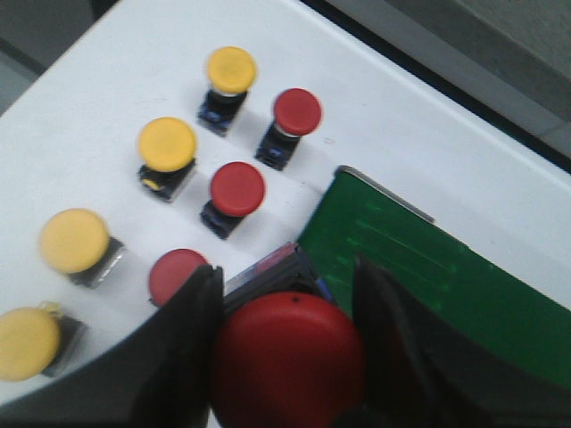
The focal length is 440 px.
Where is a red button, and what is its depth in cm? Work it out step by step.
Position in the image: (289, 360)
Edges: (214, 359), (362, 359)
Size in the image = 362 - 214 = 148 px
Physical size ~ 3.6 cm
Depth = focal length * physical size / size in the image = 440 * 3.6 / 148 = 10.7 cm
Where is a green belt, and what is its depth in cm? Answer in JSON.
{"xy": [428, 277], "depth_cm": 31.0}
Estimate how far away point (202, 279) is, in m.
0.111
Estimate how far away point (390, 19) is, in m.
0.417
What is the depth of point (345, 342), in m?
0.105
